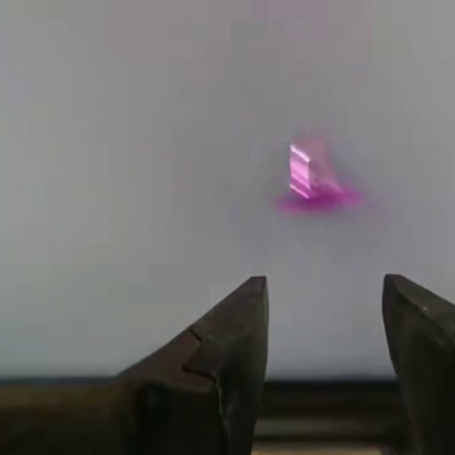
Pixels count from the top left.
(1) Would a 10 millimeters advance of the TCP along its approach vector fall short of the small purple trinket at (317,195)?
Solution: Yes
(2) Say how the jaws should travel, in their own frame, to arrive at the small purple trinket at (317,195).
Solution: Left by 1 millimeter / up by 20 millimeters / forward by 25 millimeters
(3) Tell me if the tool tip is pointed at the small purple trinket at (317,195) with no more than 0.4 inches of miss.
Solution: No
